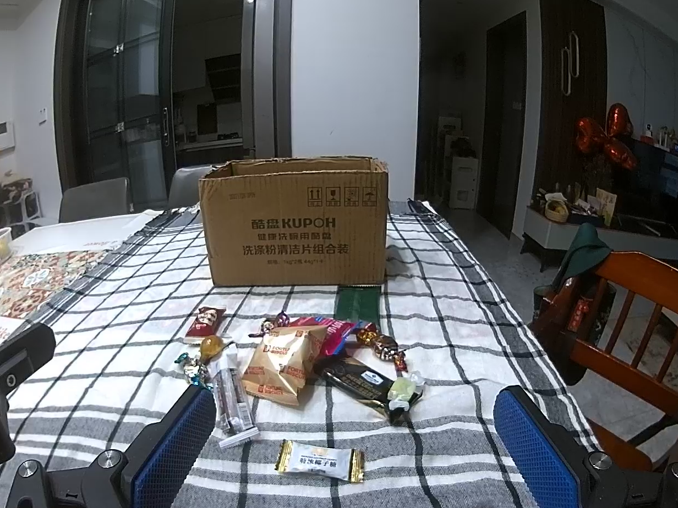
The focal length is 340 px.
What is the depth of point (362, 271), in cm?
40.4
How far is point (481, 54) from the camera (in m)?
2.526
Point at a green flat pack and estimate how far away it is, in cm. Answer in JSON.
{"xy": [359, 302], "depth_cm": 37.3}
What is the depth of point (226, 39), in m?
2.543
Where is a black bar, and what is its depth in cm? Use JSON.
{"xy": [361, 384], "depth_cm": 25.3}
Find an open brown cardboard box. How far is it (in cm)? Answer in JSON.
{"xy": [295, 224], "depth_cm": 37.0}
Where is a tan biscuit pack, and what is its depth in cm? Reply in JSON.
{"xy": [284, 362], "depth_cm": 24.5}
